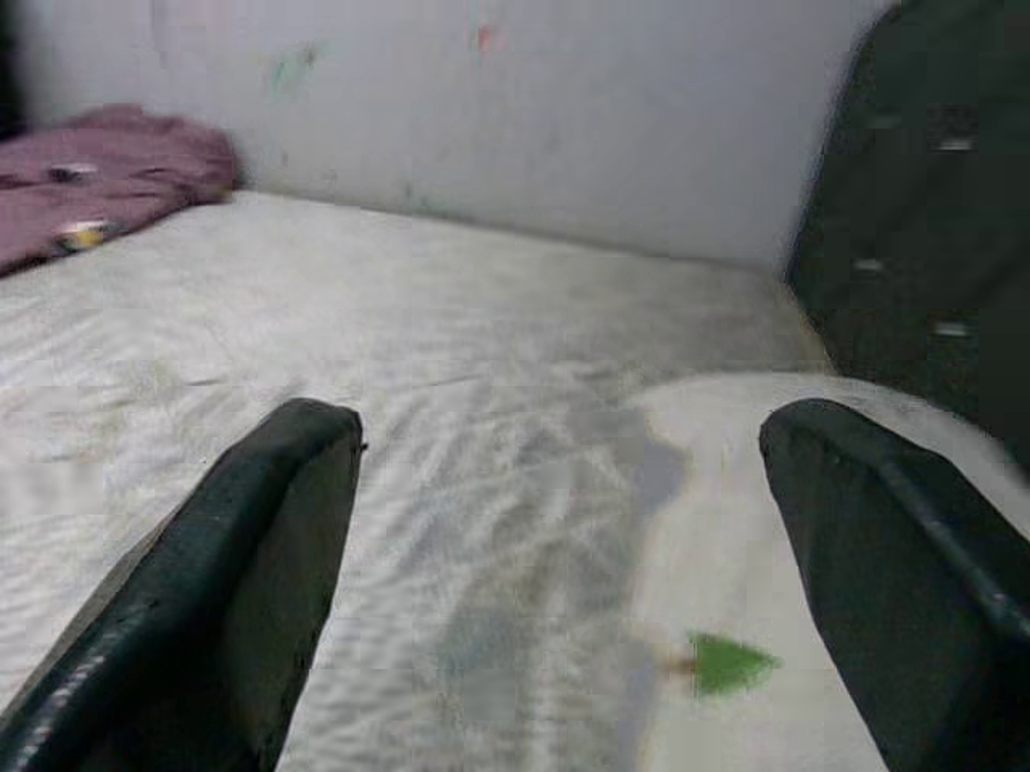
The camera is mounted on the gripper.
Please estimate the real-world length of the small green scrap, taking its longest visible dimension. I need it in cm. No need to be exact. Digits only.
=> 5
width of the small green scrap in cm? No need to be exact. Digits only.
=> 3
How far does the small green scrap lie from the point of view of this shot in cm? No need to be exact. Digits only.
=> 36
